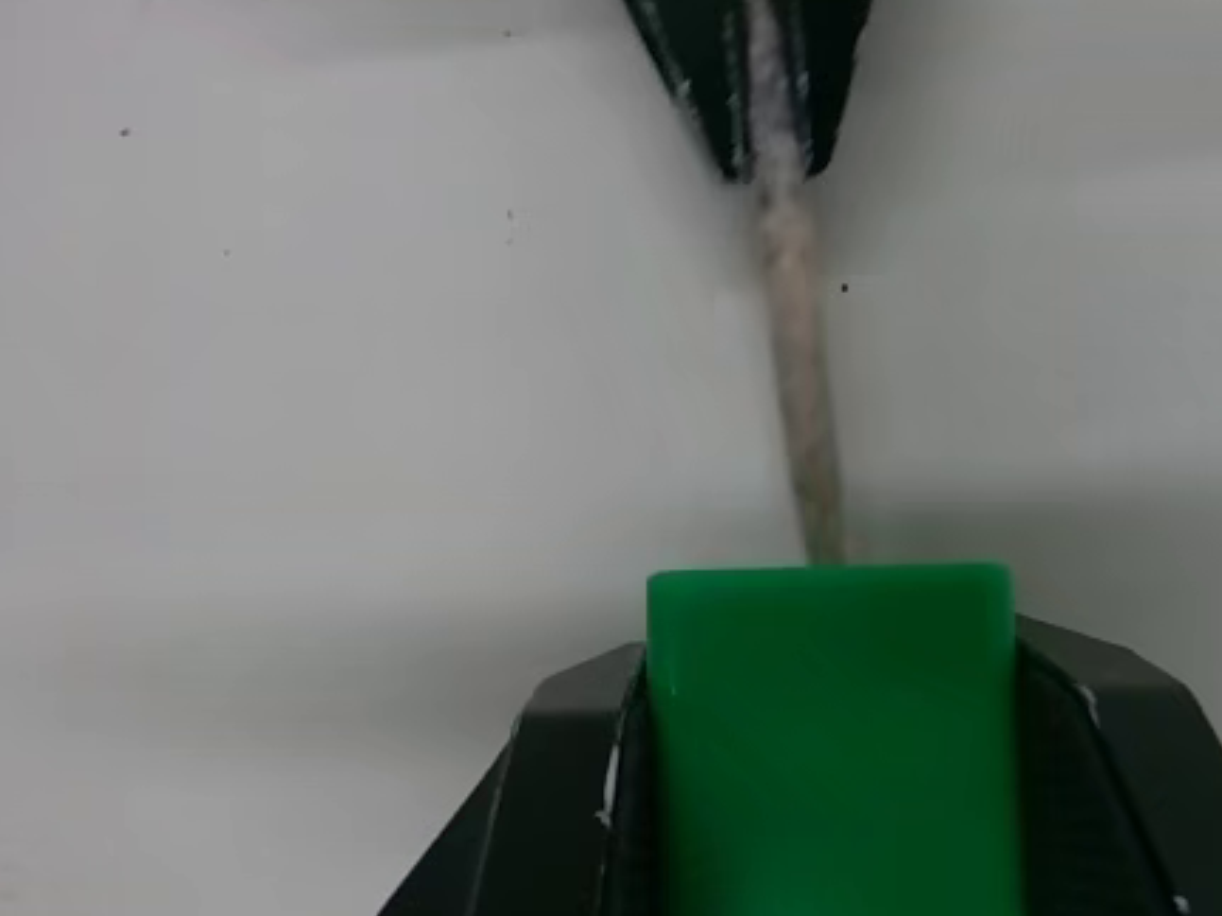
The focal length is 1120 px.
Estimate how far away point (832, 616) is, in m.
0.083
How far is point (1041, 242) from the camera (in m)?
0.107
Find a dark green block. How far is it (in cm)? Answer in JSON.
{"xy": [832, 704], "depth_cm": 8.2}
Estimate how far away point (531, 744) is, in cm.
7.3
